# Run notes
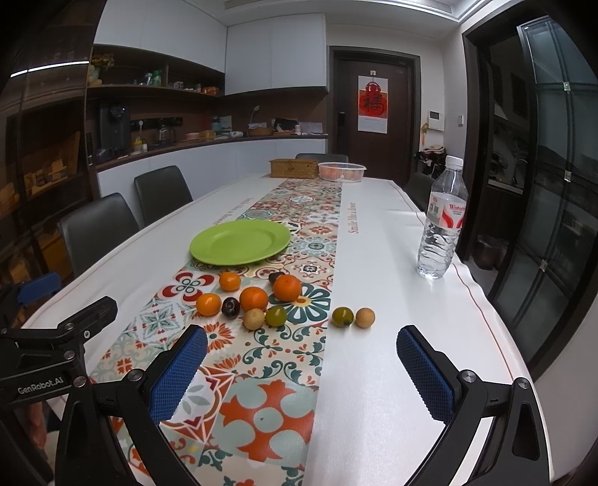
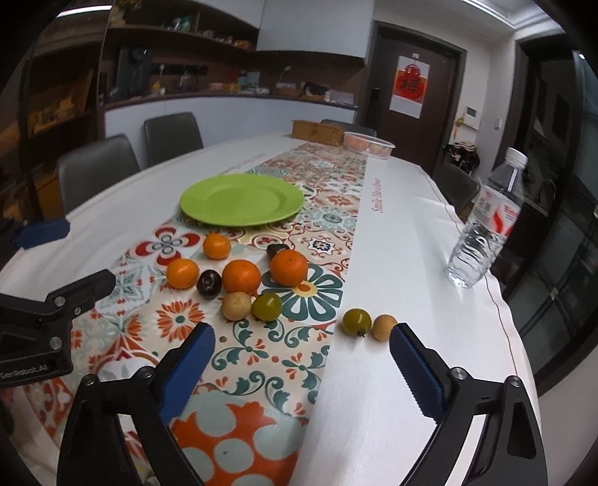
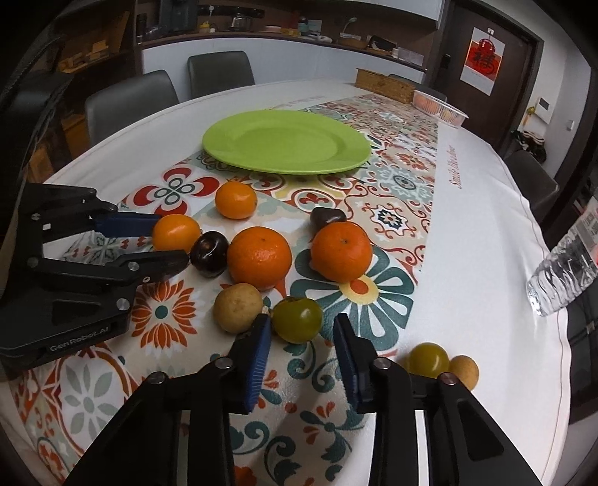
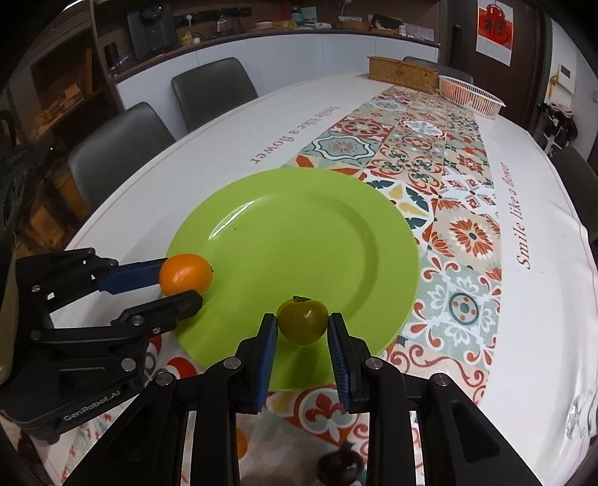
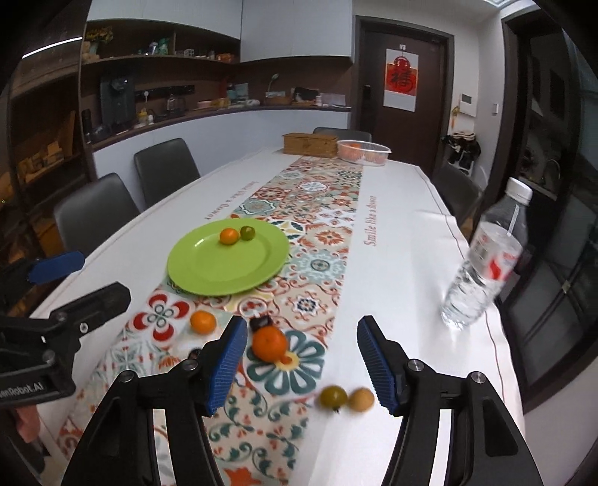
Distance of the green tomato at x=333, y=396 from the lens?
Roughly 19.4 centimeters
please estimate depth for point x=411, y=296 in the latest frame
Roughly 33.2 centimeters
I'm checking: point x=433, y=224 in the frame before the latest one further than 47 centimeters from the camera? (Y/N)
N
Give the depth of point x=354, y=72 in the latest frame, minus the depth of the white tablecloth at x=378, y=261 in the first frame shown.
115.4 centimeters
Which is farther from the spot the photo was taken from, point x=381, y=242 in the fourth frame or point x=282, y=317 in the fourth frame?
Point x=381, y=242 in the fourth frame
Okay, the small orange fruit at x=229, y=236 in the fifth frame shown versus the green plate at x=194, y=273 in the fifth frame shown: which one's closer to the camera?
The green plate
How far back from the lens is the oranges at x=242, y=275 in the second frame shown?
Roughly 21.3 centimeters
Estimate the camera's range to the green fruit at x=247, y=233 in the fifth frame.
Roughly 42.0 centimeters
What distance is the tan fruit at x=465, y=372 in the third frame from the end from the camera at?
Roughly 10.2 centimeters
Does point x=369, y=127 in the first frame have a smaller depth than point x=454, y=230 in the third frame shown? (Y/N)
N
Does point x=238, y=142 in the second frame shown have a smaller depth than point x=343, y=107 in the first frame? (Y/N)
Y
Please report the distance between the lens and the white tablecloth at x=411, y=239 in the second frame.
Roughly 38.2 centimeters
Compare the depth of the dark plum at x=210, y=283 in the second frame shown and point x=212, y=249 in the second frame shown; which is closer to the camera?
The dark plum at x=210, y=283 in the second frame shown
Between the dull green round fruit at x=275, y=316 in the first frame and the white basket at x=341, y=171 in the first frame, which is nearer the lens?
The dull green round fruit
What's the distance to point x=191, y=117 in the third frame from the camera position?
Roughly 35.2 centimeters
